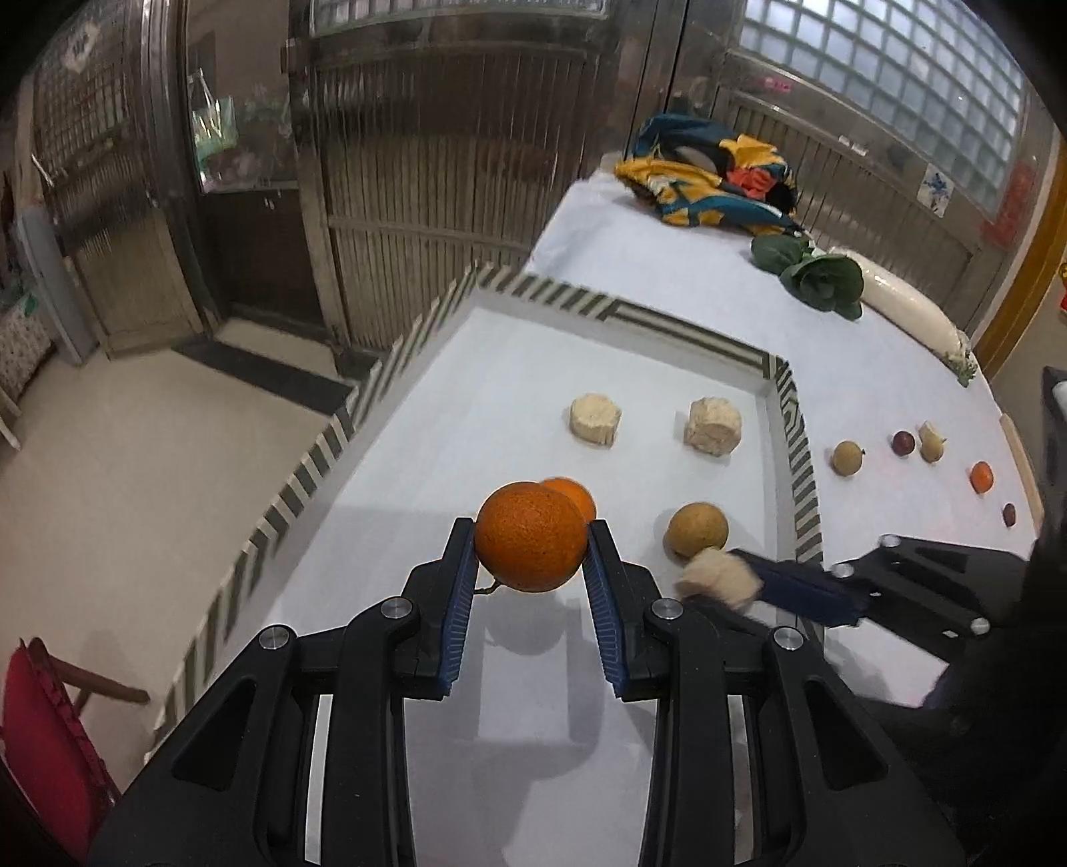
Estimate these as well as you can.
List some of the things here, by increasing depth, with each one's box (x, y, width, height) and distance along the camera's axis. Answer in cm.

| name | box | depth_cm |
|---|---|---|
| round brown fruit | [664, 502, 65, 57] | 16.4 |
| round brown fruit | [831, 440, 34, 37] | 21.5 |
| striped tray | [152, 265, 670, 485] | 26.4 |
| green leafy vegetable | [780, 255, 83, 66] | 38.1 |
| green leafy vegetable | [751, 235, 59, 40] | 39.7 |
| colorful cloth | [615, 114, 187, 121] | 42.7 |
| black floor mat | [173, 337, 178, 78] | 121.7 |

